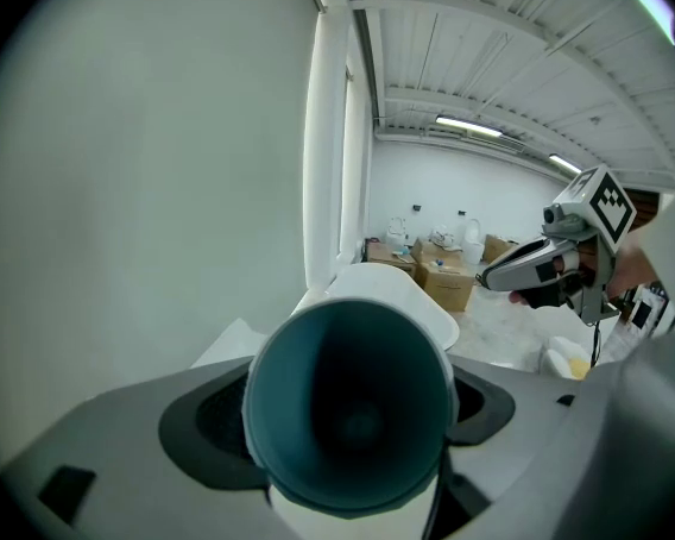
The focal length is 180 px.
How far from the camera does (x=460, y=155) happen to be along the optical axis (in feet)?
9.94

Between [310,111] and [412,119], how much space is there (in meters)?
3.26

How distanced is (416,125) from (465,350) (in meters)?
4.20

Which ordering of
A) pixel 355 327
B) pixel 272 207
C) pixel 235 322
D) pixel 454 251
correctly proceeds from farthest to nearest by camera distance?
pixel 454 251
pixel 272 207
pixel 235 322
pixel 355 327

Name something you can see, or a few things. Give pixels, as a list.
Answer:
- cup (352, 402)

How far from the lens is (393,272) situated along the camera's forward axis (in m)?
1.56

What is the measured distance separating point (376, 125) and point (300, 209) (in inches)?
132.45

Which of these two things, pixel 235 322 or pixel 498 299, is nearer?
pixel 235 322

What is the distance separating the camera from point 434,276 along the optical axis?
169.4 cm

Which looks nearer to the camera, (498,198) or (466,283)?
(466,283)

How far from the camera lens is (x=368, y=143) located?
2.37 metres

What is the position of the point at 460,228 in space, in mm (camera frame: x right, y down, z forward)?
(2886, -977, 3617)

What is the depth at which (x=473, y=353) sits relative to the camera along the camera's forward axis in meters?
1.21

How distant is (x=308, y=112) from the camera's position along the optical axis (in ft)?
2.76

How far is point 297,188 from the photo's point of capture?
94.0 cm

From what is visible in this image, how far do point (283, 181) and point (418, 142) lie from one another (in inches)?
145.98

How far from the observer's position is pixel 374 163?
3.58 metres

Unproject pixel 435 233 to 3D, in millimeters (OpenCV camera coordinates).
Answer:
(1251, -469, 2075)
